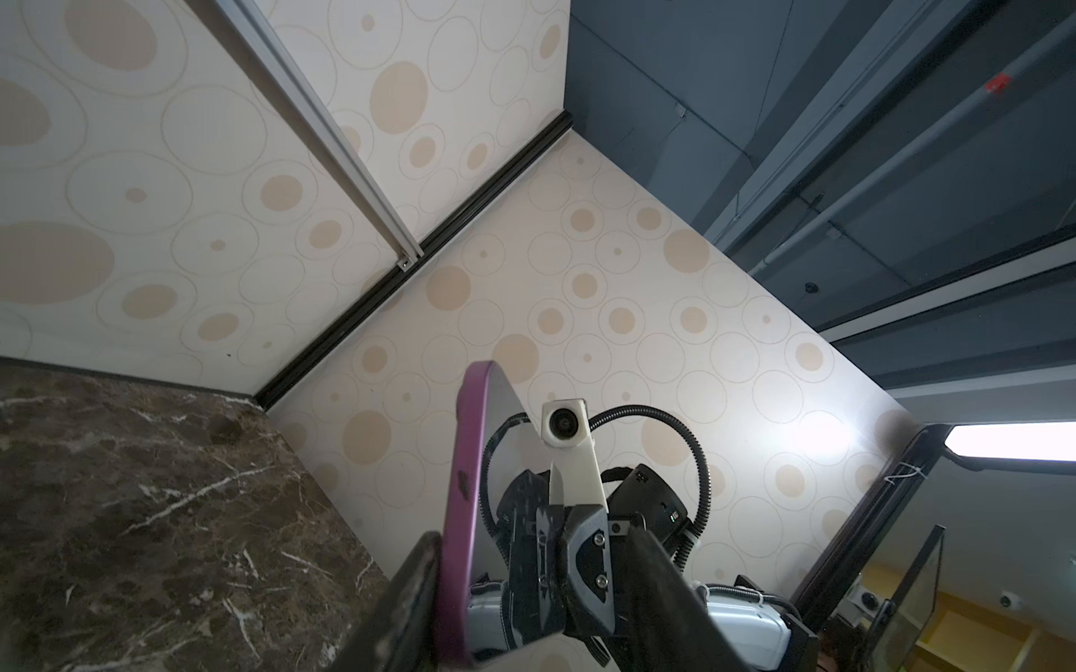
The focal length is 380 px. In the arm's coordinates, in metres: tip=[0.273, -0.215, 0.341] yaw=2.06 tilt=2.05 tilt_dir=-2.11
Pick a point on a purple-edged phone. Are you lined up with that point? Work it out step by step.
Purple-edged phone: at (499, 605)
Where the gripper would land, going straight down: below the image
Offset right in the image ≈ 0.001 m
Offset up in the image ≈ -0.004 m
Image right, in the arm's axes = (cos(yaw), sin(yaw)) = (cos(2.06), sin(2.06)) = (-0.470, 0.883)
Image up, in the arm's axes = (-sin(yaw), cos(yaw)) = (-0.883, -0.470)
Move = offset right × image right + offset up × image up = 0.001 × (-0.470, 0.883) + (-0.004) × (-0.883, -0.470) = (0.003, 0.003) m
Goal = tip + move = (0.273, -0.215) + (0.003, 0.003) = (0.276, -0.212) m
Length of the move = √(0.003² + 0.003²) = 0.004 m
Lined up (within 0.02 m)? 0.004 < 0.02, so yes
